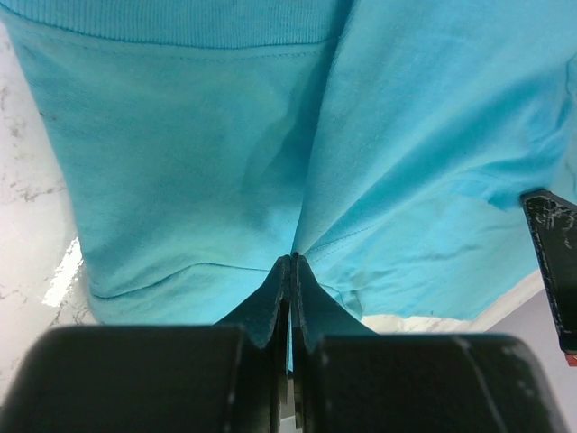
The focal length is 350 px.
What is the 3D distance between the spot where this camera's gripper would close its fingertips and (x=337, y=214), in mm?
32

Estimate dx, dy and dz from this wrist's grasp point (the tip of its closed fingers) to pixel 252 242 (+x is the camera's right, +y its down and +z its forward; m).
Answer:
(-0.019, -0.006, 0.029)

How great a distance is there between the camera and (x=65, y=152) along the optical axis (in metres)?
0.110

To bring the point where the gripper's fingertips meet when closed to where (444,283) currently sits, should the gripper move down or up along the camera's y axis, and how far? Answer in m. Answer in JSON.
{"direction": "down", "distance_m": 0.051}

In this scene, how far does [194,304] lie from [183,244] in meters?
0.054

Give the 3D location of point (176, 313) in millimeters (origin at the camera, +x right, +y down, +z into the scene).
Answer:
(-63, 51, 190)

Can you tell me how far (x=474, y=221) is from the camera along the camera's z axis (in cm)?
29.2

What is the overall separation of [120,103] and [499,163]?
0.195m

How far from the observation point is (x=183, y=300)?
0.186 m

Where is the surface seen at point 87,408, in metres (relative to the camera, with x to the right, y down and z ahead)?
(-0.017, 0.016, 0.029)

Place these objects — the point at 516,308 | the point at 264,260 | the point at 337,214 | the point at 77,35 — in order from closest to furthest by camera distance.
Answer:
the point at 77,35 → the point at 337,214 → the point at 264,260 → the point at 516,308

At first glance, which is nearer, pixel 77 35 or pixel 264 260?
pixel 77 35

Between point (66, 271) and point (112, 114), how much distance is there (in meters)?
0.077

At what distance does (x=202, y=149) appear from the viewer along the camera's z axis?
0.430 ft

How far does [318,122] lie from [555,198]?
0.154m

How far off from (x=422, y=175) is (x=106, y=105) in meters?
0.145

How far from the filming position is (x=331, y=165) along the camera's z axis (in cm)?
14.4

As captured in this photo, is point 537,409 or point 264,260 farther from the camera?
point 264,260

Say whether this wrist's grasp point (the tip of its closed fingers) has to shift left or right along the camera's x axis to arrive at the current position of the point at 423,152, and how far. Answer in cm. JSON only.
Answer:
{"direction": "right", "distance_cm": 6.6}

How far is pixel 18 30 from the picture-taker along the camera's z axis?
0.276ft

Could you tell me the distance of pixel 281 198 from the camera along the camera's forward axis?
0.549 feet

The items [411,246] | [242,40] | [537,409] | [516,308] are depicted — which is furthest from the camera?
[516,308]

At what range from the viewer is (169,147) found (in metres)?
0.124

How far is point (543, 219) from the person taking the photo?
7.92 inches

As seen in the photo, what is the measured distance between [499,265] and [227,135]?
1.333 ft

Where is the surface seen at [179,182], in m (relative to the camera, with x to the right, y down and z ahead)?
(-0.044, -0.014, 0.135)

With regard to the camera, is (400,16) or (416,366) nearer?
(416,366)
